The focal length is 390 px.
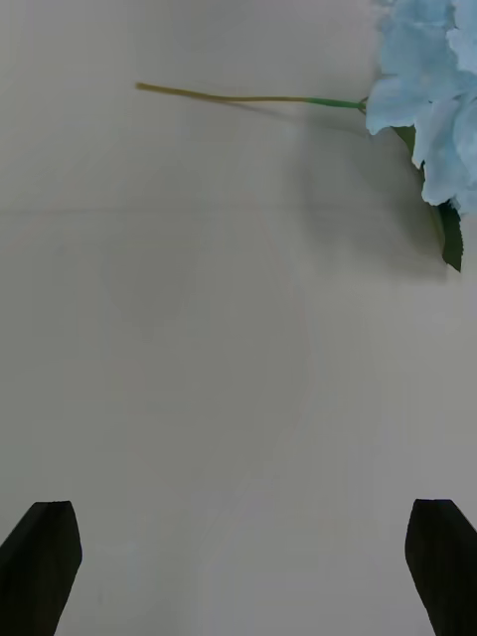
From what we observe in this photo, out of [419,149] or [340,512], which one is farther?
[340,512]

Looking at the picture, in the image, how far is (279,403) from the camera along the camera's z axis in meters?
0.27

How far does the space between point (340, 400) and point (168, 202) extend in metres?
0.19

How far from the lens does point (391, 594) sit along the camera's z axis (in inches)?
9.92

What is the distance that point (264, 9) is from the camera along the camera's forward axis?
32.6 centimetres

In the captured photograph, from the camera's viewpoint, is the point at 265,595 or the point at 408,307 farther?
the point at 408,307

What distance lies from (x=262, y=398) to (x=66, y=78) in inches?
11.76

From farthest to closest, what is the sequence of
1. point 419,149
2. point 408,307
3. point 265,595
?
point 408,307 → point 265,595 → point 419,149

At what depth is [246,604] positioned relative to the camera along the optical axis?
0.25 meters

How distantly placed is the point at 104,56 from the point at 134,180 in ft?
0.38

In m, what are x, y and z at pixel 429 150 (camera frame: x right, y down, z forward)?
(0.115, -0.099, 0.227)

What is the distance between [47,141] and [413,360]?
0.32 metres

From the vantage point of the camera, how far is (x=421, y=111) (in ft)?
0.69

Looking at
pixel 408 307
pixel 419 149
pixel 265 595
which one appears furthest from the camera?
pixel 408 307

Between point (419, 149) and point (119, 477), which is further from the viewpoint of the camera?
point (119, 477)

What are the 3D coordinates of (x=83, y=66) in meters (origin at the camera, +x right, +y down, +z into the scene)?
(-0.122, -0.207, 0.315)

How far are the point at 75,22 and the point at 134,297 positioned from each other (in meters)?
0.24

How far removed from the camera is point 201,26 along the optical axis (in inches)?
12.69

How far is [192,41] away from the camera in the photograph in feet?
1.05

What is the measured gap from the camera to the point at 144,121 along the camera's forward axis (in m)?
0.31

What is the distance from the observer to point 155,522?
25.8 centimetres

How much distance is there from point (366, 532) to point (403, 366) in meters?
0.12

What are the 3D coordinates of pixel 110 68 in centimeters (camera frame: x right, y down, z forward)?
(-10.0, -20.5, 31.5)
